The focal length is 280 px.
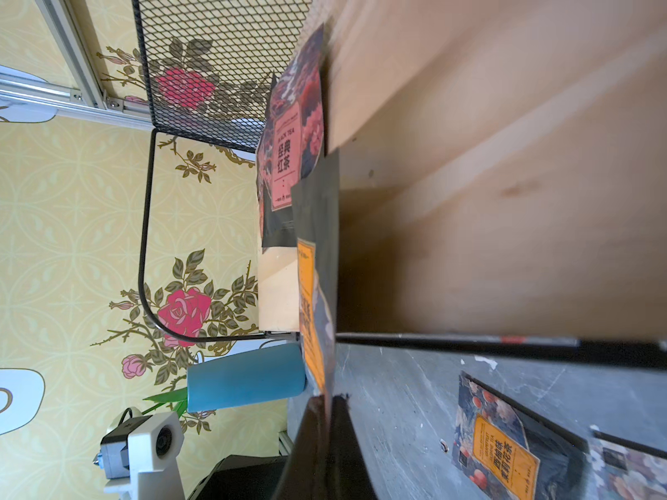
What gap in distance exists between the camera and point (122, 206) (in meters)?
0.605

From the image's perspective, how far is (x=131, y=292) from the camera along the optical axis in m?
0.595

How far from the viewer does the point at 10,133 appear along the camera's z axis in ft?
1.714

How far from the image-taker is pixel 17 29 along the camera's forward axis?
0.431 meters

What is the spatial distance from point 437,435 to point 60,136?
827mm

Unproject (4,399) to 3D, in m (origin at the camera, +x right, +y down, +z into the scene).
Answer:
(-0.592, 0.250, 0.475)

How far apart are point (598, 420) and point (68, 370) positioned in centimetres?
77.3

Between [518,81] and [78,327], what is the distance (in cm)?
75.7

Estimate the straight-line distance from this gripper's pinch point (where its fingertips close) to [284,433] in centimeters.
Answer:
71.2

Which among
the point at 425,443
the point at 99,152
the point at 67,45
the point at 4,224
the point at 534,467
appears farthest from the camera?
the point at 99,152

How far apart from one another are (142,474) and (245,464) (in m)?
0.079

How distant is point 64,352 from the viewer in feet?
1.724

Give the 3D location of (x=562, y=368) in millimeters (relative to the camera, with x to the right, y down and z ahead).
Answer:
(146, 71, 187)

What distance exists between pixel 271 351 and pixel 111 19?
1.942ft

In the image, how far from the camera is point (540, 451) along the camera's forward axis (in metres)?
0.196

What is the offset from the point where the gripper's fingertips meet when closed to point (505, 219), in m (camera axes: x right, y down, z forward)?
(0.033, -0.056, -0.046)

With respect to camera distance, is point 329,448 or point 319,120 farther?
point 319,120

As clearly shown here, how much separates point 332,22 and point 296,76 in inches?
1.21

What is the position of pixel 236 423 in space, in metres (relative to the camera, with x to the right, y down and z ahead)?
(-0.231, 0.385, 0.657)

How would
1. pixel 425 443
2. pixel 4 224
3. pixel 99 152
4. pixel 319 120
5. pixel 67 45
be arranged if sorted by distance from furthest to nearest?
1. pixel 99 152
2. pixel 4 224
3. pixel 67 45
4. pixel 425 443
5. pixel 319 120

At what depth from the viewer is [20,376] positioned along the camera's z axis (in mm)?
489

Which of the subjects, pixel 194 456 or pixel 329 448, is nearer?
pixel 329 448

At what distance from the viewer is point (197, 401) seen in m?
0.463

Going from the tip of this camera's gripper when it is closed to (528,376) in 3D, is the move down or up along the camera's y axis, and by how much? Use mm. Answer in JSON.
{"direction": "down", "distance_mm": 32}

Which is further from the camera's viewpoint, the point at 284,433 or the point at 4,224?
the point at 284,433

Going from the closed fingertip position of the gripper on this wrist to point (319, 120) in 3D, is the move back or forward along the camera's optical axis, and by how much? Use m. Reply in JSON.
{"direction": "forward", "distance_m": 0.022}

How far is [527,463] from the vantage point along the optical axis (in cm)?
20.2
